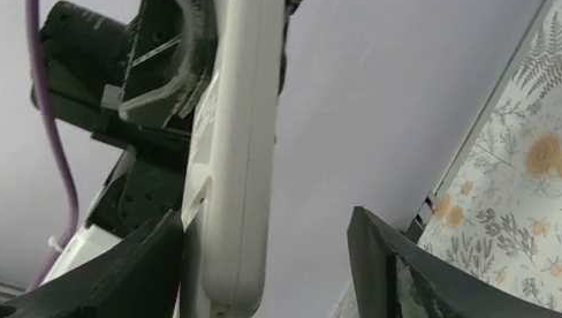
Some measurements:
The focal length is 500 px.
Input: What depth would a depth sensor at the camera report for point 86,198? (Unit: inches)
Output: ~28.6 inches
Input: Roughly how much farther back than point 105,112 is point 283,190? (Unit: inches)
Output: ~17.2 inches
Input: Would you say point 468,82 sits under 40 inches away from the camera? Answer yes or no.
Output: Yes
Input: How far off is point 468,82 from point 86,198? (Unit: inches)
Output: ~22.6 inches
